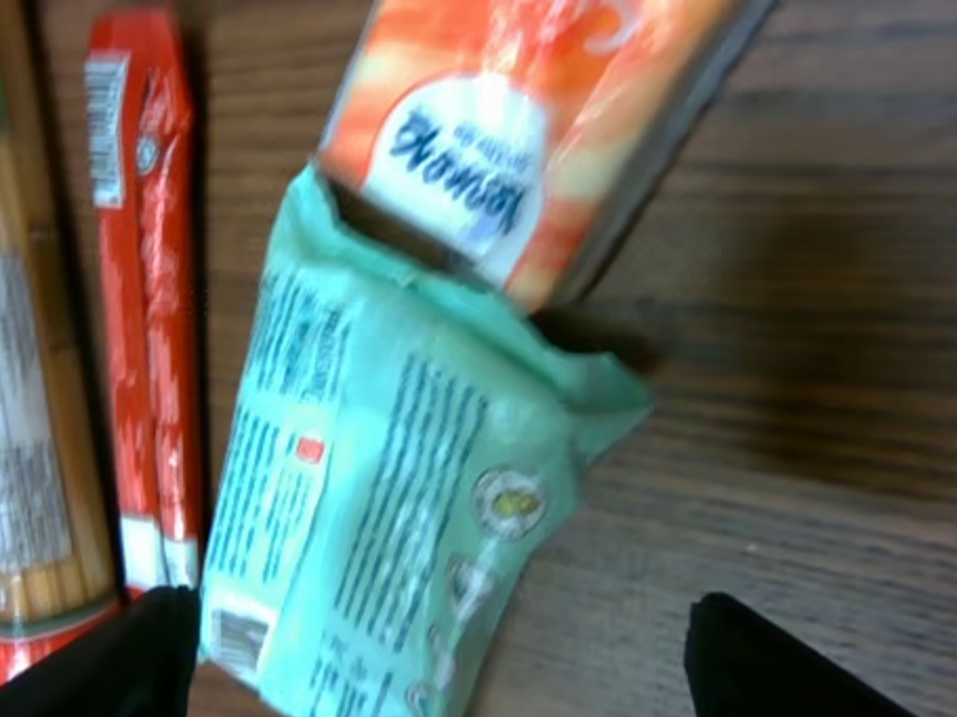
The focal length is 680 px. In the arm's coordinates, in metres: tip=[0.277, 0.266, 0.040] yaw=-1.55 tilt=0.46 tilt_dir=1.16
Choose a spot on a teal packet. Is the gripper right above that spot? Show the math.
Teal packet: pixel (379, 505)
Where the gripper would land: (505, 548)
Offset right in the picture: about -0.025 m
Offset up in the picture: about 0.003 m
Picture right, in the arm's axes = (cos(yaw), sin(yaw)) = (cos(-1.55), sin(-1.55)) = (0.021, -1.000)
Picture up, in the arm's axes = (-sin(yaw), cos(yaw)) = (1.000, 0.021)
Move = offset right * picture right + offset up * picture up = -0.025 * (0.021, -1.000) + 0.003 * (1.000, 0.021) = (0.002, 0.025) m
New position = tip + move = (0.277, 0.266) + (0.002, 0.025) = (0.279, 0.291) m
Distance to move = sqrt(0.002^2 + 0.025^2) = 0.025 m
Lined up (within 0.02 m)? 0.025 >= 0.02, so no
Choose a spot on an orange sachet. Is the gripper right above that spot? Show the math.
Orange sachet: pixel (514, 116)
Where the gripper would land: (505, 548)
Offset right in the picture: about -0.001 m
Offset up in the picture: about 0.069 m
Picture right, in the arm's axes = (cos(yaw), sin(yaw)) = (cos(-1.55), sin(-1.55)) = (0.021, -1.000)
Picture up, in the arm's axes = (-sin(yaw), cos(yaw)) = (1.000, 0.021)
Move = offset right * picture right + offset up * picture up = -0.001 * (0.021, -1.000) + 0.069 * (1.000, 0.021) = (0.069, 0.002) m
New position = tip + move = (0.277, 0.266) + (0.069, 0.002) = (0.346, 0.268) m
Distance to move = sqrt(0.069^2 + 0.002^2) = 0.069 m
Lined up (within 0.02 m)? 0.069 >= 0.02, so no
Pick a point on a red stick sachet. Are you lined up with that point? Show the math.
Red stick sachet: pixel (150, 295)
Where the gripper would land: (505, 548)
Offset right in the picture: about -0.095 m
Offset up in the picture: about 0.036 m
Picture right, in the arm's axes = (cos(yaw), sin(yaw)) = (cos(-1.55), sin(-1.55)) = (0.021, -1.000)
Picture up, in the arm's axes = (-sin(yaw), cos(yaw)) = (1.000, 0.021)
Move = offset right * picture right + offset up * picture up = -0.095 * (0.021, -1.000) + 0.036 * (1.000, 0.021) = (0.034, 0.096) m
New position = tip + move = (0.277, 0.266) + (0.034, 0.096) = (0.311, 0.362) m
Distance to move = sqrt(0.034^2 + 0.096^2) = 0.102 m
Lined up (within 0.02 m)? 0.102 >= 0.02, so no
